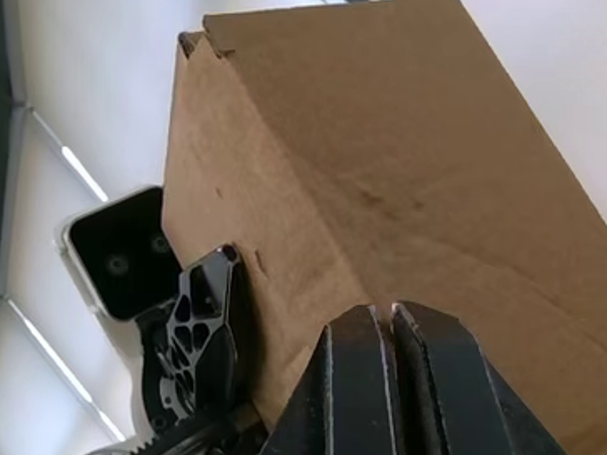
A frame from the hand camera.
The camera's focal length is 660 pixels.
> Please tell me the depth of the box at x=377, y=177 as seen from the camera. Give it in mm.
Looks like 124 millimetres.
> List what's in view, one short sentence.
A brown cardboard box, dark gripper fingers at the bottom, and a white robot part with a black panel and a black gripper at the left.
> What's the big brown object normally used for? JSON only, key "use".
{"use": "packing, storing or shipping items"}
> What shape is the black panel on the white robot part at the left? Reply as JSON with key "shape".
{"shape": "rounded rectangle"}
